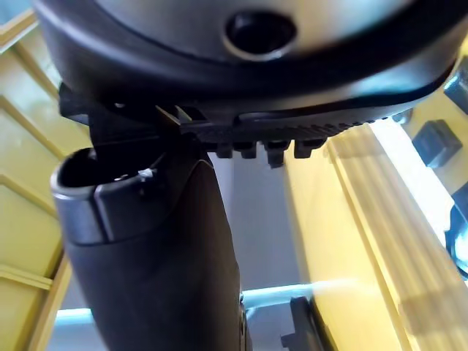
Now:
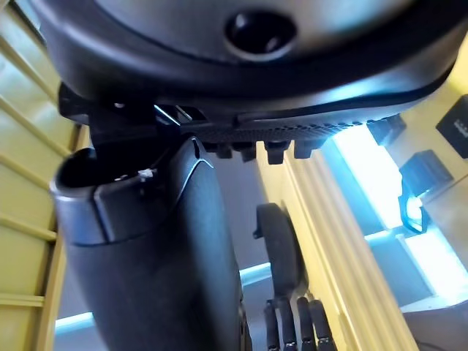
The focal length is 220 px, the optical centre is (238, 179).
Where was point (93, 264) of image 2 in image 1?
on the gripper
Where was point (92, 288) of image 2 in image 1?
on the gripper
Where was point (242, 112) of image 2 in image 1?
on the gripper
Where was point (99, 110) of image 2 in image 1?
on the gripper
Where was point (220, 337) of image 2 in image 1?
on the gripper
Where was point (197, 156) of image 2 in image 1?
on the gripper
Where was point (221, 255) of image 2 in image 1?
on the gripper
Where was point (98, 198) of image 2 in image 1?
on the gripper
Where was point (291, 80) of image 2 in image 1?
on the gripper
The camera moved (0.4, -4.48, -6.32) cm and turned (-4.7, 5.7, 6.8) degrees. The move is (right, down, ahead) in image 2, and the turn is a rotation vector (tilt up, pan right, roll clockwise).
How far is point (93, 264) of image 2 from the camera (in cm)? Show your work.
Match in image 1: it moves with the camera, so can't triangulate
Depth by eye ~ 5.1 cm
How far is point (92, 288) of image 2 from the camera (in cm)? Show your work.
Match in image 1: it moves with the camera, so can't triangulate
Depth by eye ~ 5.4 cm
